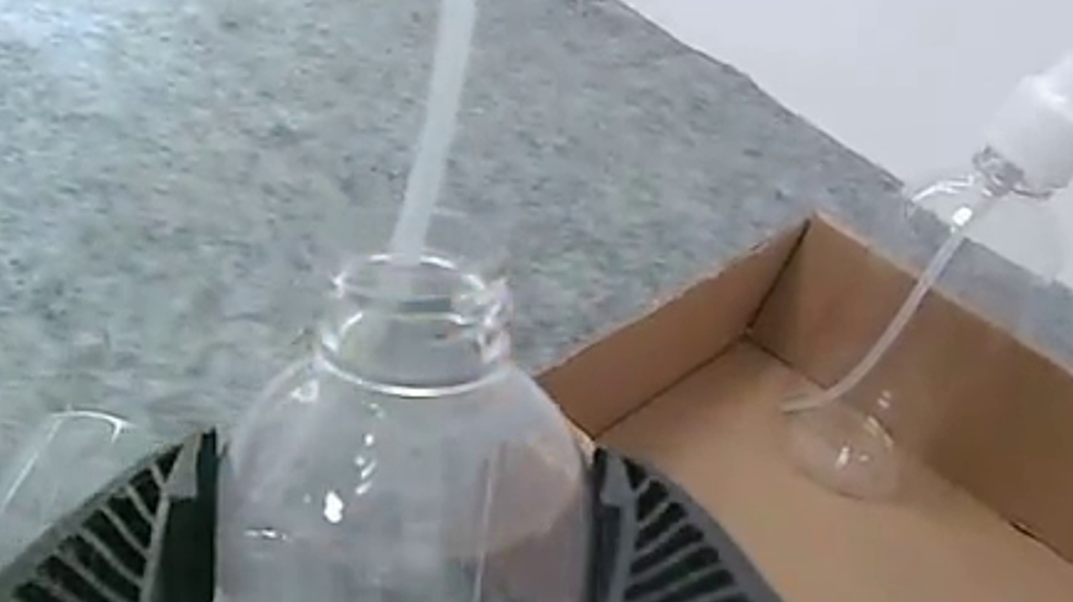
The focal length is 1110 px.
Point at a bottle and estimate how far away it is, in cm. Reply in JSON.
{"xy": [402, 486], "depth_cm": 11.7}
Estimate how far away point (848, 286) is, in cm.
33.5
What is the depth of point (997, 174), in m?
0.273
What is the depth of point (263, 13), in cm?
48.7
